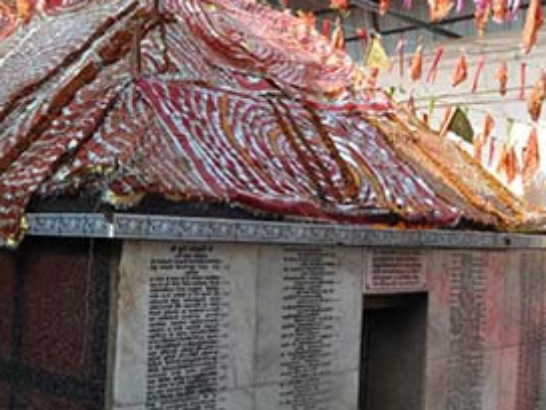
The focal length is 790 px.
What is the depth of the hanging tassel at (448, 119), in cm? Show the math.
Edges: (452, 106), (442, 134)
Actual span ≈ 36.5 cm
Span in the image = √((452 - 442)² + (134 - 106)²) = 30 px
Depth = focal length · actual span / span in the image = 790 · 36.5 / 30 = 961.2 cm
